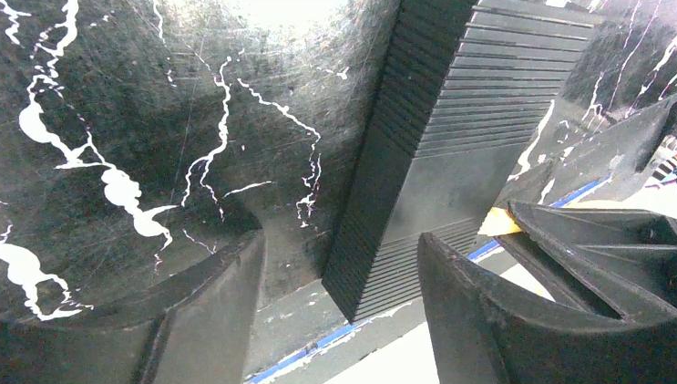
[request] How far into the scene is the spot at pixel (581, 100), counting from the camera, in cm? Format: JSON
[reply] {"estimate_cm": 21.6}
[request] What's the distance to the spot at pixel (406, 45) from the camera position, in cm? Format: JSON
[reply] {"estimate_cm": 11.9}
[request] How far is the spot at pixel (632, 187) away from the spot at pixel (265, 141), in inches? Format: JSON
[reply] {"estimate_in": 15.8}
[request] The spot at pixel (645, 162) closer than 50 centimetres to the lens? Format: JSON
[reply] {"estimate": true}
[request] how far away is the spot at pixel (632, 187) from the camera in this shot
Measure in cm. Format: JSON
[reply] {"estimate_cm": 37.8}
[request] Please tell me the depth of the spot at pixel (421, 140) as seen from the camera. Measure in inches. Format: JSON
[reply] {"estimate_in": 4.7}
